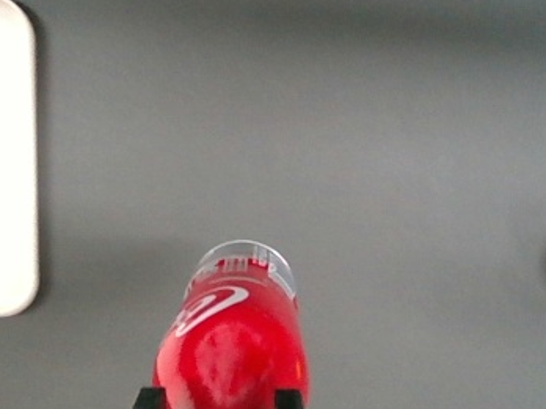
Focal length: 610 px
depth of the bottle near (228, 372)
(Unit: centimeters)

15.8

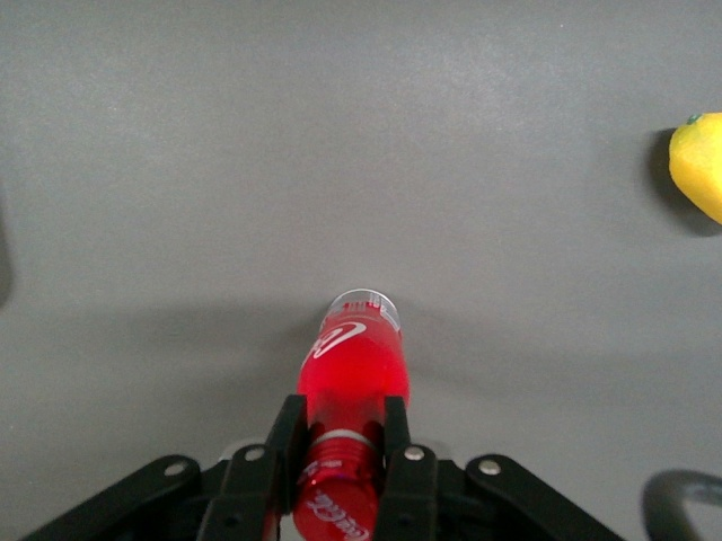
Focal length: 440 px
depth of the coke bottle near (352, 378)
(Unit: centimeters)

16.0

